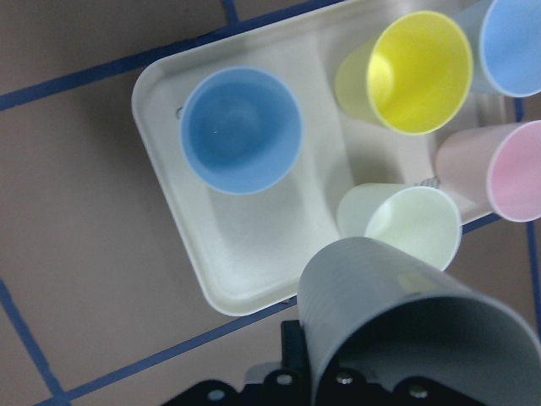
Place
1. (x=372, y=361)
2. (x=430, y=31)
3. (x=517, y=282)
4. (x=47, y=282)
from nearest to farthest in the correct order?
(x=372, y=361), (x=430, y=31), (x=47, y=282), (x=517, y=282)

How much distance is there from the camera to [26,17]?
271 mm

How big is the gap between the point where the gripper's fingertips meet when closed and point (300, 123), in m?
0.134

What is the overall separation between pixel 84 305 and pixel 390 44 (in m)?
0.318

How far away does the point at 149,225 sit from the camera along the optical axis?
0.319 meters

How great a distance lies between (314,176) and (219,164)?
0.277 ft

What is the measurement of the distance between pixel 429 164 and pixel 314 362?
282mm

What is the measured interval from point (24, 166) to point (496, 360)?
12.42 inches

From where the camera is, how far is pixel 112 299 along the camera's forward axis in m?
0.326

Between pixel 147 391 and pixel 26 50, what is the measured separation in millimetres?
293

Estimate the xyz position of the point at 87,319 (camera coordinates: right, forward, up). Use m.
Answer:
(-0.154, 0.325, -0.095)

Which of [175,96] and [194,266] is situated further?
[194,266]

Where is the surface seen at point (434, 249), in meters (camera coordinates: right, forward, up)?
(0.122, 0.295, -0.034)

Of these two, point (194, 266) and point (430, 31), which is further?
point (194, 266)

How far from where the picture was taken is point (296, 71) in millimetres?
316

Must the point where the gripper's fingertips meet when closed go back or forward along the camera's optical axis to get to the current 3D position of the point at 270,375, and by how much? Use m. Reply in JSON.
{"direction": "back", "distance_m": 0.045}

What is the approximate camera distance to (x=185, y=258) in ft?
1.087

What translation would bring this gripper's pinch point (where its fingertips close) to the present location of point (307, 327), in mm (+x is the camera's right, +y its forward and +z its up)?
(0, -16, 12)

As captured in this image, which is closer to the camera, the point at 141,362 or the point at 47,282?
the point at 47,282

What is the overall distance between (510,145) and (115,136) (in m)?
0.297

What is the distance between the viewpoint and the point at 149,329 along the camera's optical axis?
338 mm

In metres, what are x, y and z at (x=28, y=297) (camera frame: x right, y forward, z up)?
(-0.194, 0.311, -0.074)

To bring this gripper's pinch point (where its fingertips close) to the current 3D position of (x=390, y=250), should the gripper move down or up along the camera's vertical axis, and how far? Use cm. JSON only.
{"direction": "up", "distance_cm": 3.7}

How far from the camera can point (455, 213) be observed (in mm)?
282

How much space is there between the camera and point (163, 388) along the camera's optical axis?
0.354 m

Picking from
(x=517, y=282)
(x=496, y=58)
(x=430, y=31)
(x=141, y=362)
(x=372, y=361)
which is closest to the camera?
(x=372, y=361)

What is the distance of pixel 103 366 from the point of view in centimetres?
33.8
